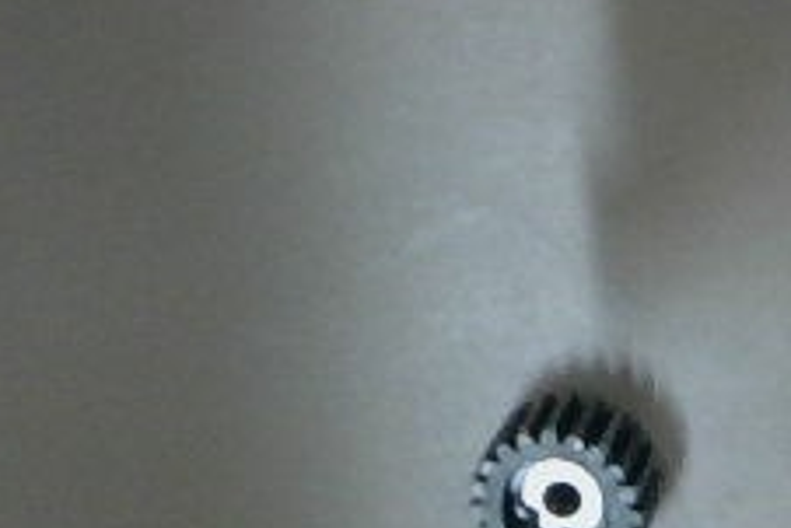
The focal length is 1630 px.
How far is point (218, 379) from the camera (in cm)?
21.1
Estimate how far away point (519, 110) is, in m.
0.194
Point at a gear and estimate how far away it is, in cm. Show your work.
Position in the image: (568, 473)
Edge pixels: (488, 447), (645, 526)
Size in pixels = sqrt((645 - 488)^2 + (526 - 447)^2) = 176 px
True size: about 2.1 cm
Depth = focal length * true size / size in pixels = 1630 * 2.1 / 176 = 19.4 cm
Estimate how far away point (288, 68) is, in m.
0.200
